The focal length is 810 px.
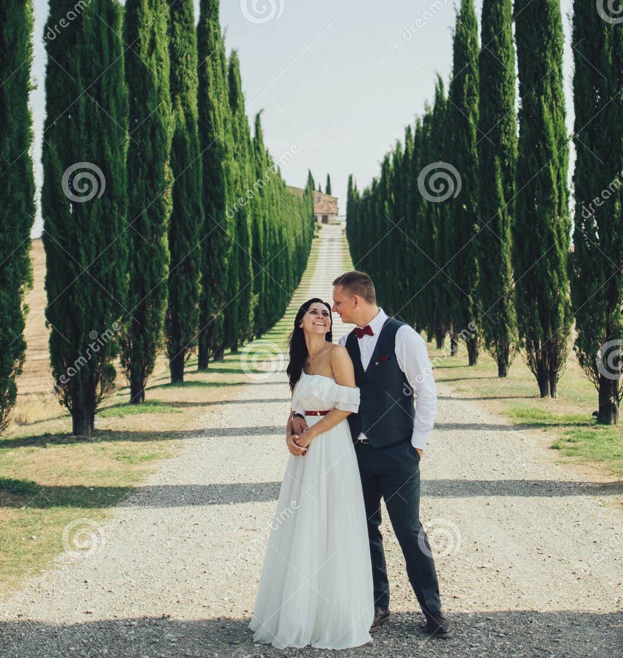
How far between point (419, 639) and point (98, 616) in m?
1.96

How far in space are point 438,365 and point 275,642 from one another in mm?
17640

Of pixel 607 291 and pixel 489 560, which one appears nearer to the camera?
pixel 489 560

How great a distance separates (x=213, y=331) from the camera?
22556 mm

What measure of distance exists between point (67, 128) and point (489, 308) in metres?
10.1

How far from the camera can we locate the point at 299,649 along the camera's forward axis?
4.55 meters

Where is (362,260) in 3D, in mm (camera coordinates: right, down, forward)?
(3127, -4242, 49530)

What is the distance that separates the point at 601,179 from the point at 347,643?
29.1 ft

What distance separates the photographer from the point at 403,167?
3255 centimetres

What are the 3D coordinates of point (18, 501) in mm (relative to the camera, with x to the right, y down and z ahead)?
(-2862, 1674, 8180)

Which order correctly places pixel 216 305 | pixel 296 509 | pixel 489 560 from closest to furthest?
pixel 296 509
pixel 489 560
pixel 216 305

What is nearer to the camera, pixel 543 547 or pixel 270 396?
pixel 543 547

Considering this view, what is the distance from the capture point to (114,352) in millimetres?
12163

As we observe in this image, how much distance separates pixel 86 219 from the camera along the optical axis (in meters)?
11.4

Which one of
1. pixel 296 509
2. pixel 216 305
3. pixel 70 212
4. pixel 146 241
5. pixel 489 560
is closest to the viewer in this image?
pixel 296 509

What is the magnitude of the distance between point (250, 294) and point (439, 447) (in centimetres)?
1755

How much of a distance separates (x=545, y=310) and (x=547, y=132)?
3.24 metres

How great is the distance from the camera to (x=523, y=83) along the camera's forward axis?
577 inches

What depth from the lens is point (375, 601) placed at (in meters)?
4.95

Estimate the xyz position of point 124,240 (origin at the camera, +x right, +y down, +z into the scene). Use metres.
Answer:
(-2.76, -1.31, 12.05)

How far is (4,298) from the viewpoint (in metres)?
8.63

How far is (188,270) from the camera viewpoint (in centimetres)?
1819

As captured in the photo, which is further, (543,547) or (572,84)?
(572,84)
